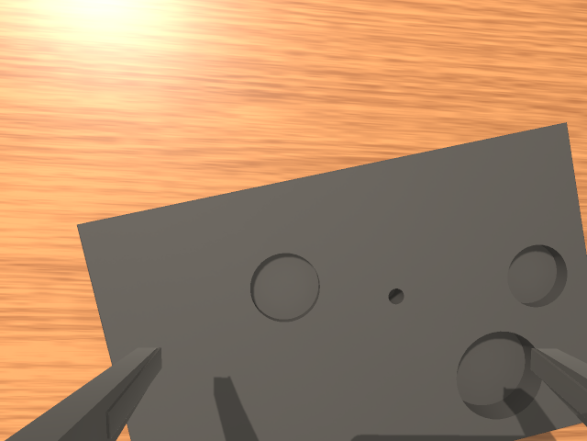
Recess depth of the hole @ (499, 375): 0.011 m
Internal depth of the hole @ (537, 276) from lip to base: 0.006 m
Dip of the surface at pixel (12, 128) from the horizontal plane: 0 deg
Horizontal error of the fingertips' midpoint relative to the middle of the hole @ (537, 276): 0.083 m
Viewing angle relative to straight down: 7 deg
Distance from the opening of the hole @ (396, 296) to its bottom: 0.011 m
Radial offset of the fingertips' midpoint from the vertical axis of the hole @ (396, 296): 0.029 m
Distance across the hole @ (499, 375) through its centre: 0.034 m
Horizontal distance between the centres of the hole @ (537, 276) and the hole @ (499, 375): 0.040 m
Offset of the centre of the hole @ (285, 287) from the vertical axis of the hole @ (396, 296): 0.040 m
